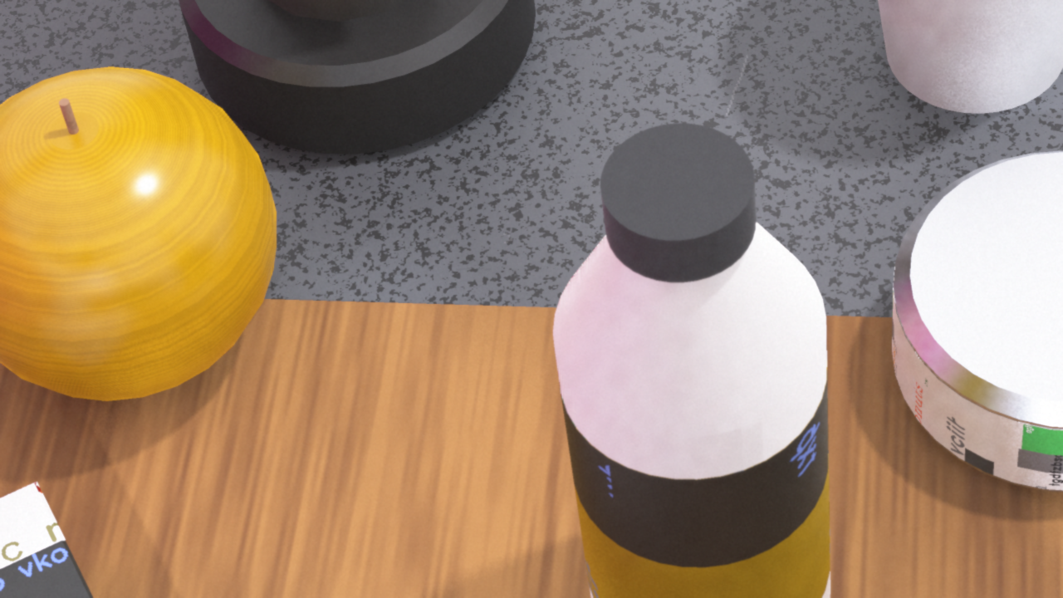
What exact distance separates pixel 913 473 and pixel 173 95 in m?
0.203

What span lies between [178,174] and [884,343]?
182 mm

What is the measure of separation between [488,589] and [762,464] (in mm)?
115

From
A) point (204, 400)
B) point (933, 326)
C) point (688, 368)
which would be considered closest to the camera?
point (688, 368)

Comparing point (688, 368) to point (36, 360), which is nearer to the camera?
point (688, 368)

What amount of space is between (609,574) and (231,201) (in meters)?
0.135

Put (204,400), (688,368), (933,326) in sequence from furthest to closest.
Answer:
1. (204,400)
2. (933,326)
3. (688,368)

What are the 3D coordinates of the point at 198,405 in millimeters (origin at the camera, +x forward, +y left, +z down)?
(694, 85, 27)

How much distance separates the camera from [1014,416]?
2.067 ft

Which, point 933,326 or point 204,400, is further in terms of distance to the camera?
point 204,400

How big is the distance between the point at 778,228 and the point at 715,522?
0.524 ft

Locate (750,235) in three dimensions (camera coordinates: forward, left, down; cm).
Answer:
(52.9, -4.3, -1.2)

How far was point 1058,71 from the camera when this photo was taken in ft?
2.407

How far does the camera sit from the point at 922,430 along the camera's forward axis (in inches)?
26.30

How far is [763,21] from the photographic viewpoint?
29.91 inches

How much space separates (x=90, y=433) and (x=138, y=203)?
0.078 m

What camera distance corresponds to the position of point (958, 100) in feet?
2.386

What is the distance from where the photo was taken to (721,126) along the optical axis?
0.737 metres

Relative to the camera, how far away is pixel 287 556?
0.663m

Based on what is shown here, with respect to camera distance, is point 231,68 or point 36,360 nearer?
point 36,360

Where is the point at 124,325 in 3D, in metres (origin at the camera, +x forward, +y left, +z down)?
(0.647, 0.097, 0.006)

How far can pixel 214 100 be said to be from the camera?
0.754 m

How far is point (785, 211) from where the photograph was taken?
2.350ft
